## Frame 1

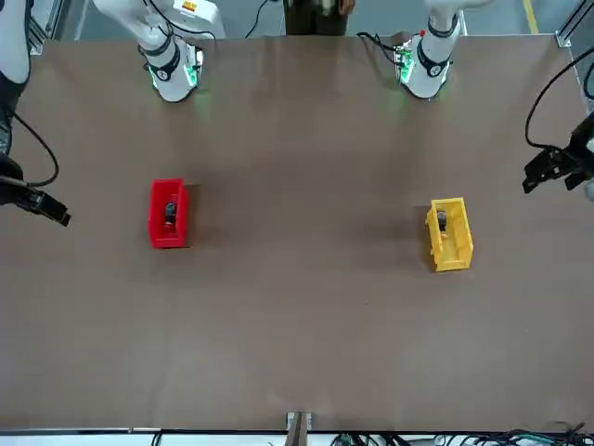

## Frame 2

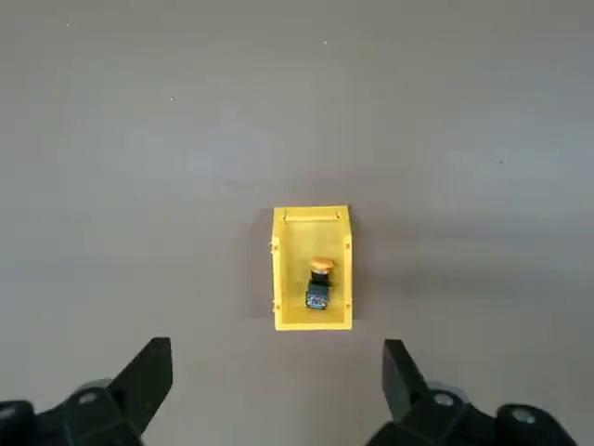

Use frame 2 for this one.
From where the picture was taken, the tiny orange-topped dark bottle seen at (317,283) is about 23 inches away.
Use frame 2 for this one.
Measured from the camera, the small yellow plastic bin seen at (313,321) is 22 inches away.
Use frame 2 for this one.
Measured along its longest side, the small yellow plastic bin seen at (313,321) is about 8 inches.
